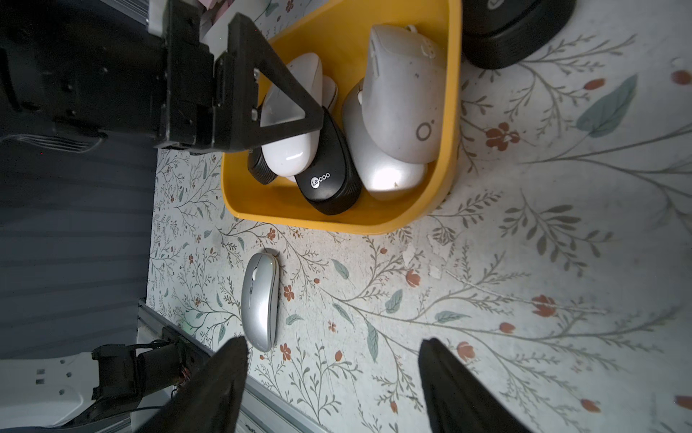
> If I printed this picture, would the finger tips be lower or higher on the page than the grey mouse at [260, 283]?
lower
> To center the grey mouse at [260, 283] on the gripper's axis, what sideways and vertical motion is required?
9.4 centimeters to the left / 11.7 centimeters down
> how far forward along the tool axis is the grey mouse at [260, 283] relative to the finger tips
about 16.5 centimeters
